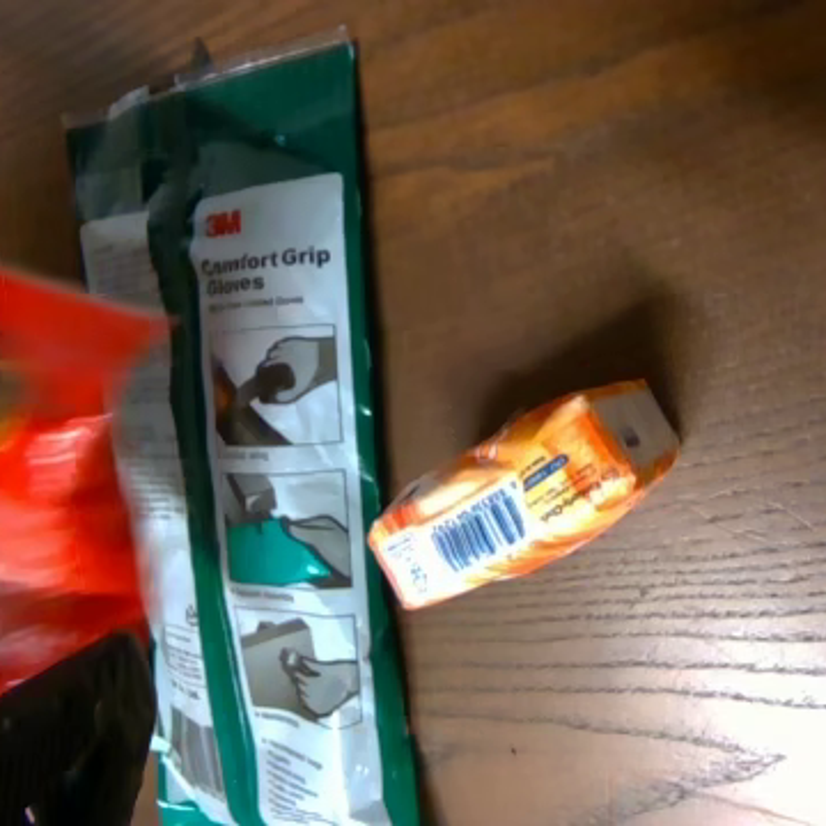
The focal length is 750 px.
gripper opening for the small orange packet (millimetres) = 33
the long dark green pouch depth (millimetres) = 253
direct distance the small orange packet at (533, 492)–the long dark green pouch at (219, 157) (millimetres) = 169
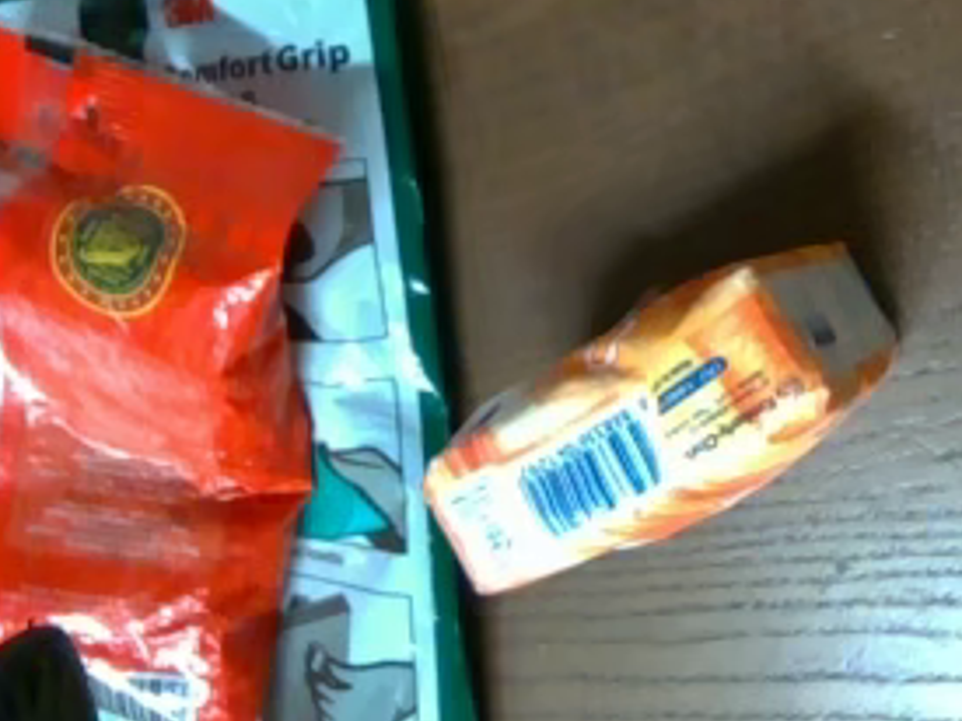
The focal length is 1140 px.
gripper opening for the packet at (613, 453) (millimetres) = 33
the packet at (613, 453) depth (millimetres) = 178
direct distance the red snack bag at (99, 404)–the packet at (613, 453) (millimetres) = 116
